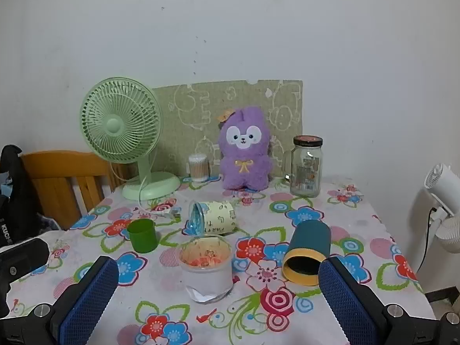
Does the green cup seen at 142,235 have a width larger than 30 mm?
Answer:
Yes
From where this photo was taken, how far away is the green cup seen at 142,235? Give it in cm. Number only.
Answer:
40.4
